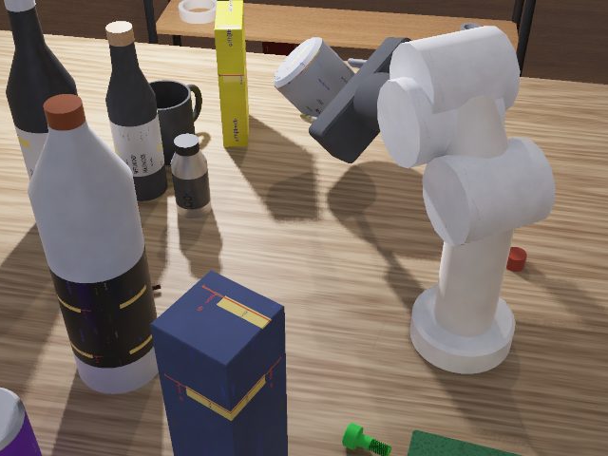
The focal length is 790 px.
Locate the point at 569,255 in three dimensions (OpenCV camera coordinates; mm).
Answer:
(323, 33, 959)

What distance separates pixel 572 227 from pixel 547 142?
19.3 cm

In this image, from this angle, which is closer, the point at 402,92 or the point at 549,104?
the point at 402,92

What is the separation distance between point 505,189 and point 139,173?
0.503 metres

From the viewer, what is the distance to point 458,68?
690mm

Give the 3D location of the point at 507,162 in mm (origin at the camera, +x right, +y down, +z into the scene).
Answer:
(180, -57, 697)

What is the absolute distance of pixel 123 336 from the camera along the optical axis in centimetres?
75.3

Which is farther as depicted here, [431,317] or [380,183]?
[380,183]

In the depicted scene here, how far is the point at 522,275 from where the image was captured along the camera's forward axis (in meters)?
0.931

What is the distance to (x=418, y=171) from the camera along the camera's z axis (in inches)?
42.92

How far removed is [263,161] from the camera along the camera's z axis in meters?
1.109

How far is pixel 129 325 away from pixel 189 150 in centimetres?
27.7

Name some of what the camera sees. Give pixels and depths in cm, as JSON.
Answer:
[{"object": "box", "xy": [232, 72], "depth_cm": 105.7}, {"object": "bottle", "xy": [94, 251], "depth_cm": 67.9}, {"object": "bolt", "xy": [363, 441], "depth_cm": 73.8}, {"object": "cap", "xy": [516, 259], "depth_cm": 92.5}]

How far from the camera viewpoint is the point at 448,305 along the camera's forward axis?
796 mm

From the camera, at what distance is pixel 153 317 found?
0.783 meters

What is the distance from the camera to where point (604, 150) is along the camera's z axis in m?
1.129

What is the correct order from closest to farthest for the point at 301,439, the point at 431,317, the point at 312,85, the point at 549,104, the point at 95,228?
the point at 95,228, the point at 301,439, the point at 431,317, the point at 312,85, the point at 549,104

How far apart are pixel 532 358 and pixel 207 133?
1.885ft
